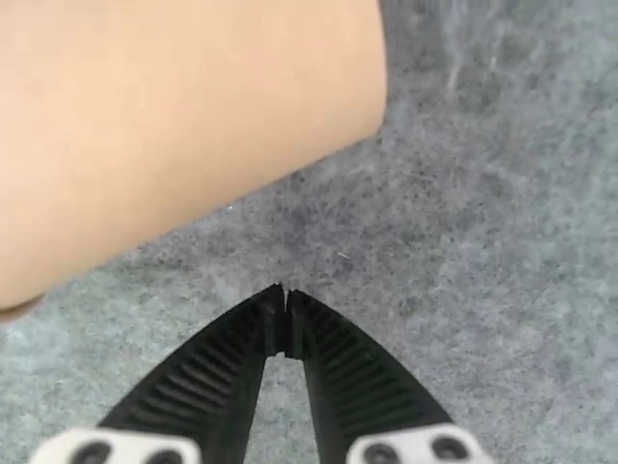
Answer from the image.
* **deeper object, the cup at x=175, y=126 vs the point at x=508, y=356:** point at x=508, y=356
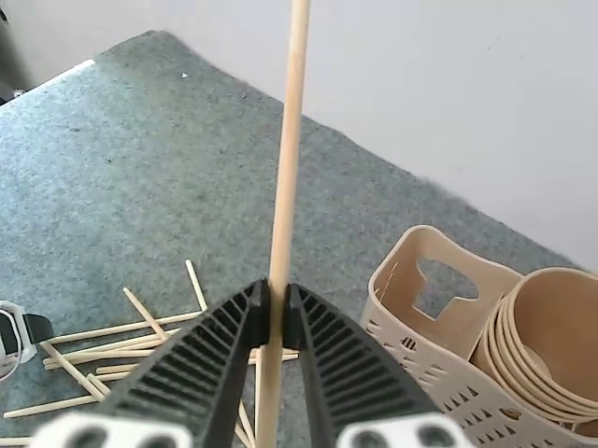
* **deeper object, the point at x=127, y=133 vs the point at x=17, y=258:** point at x=127, y=133
